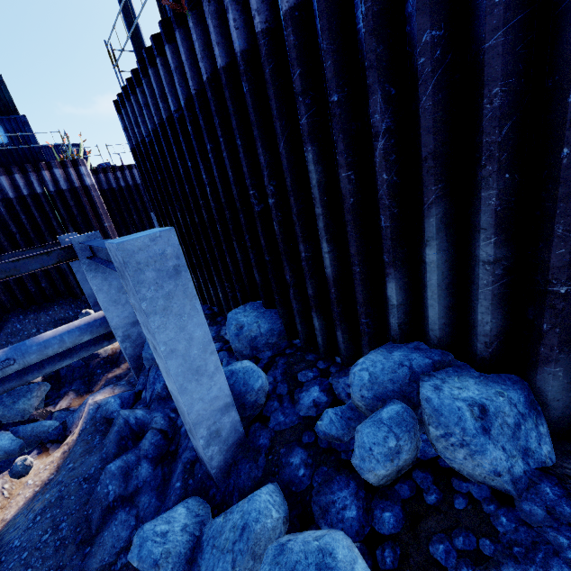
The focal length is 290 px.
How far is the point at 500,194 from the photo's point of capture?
2440 millimetres

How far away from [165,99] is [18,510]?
8.70 metres

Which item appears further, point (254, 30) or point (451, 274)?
point (254, 30)

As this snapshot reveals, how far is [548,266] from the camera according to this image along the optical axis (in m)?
2.37

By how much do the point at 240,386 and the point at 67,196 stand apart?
14.9 meters

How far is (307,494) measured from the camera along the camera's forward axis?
3371 millimetres

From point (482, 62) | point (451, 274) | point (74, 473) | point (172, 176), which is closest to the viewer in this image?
point (482, 62)

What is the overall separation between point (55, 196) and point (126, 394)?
38.6 ft

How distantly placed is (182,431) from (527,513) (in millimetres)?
4992

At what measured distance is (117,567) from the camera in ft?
13.0

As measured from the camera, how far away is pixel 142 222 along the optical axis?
65.7 ft

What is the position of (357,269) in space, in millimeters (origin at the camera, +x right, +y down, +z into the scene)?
(963, -209, 3871)

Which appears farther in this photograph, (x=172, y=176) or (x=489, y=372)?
(x=172, y=176)

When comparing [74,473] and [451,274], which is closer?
[451,274]

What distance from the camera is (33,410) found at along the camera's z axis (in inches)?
341

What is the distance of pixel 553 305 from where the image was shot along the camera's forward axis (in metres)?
2.43

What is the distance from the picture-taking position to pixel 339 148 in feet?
11.1

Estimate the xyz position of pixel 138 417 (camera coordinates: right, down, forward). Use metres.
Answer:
(-3.07, 2.75, 6.01)

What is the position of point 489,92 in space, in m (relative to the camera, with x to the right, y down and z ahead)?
(1.58, -1.49, 2.23)

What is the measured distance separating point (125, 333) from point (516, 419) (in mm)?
8070

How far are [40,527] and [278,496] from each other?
438cm

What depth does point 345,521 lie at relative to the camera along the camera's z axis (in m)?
2.99

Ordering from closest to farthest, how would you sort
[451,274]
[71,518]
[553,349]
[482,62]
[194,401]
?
[482,62] < [553,349] < [451,274] < [194,401] < [71,518]
